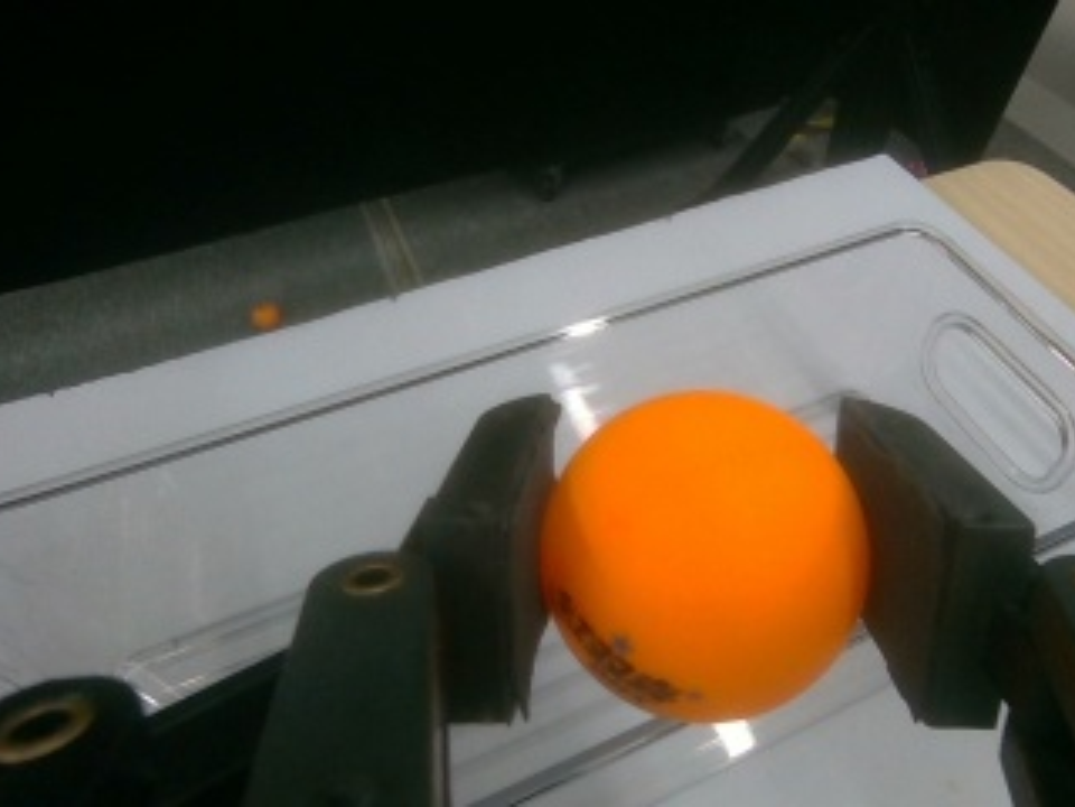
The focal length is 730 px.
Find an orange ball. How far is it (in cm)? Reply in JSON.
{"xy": [703, 553], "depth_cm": 7.5}
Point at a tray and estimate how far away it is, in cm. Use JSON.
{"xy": [186, 590], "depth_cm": 20.7}
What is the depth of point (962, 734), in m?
0.194
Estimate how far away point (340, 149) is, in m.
1.062
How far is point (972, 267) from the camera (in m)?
0.206
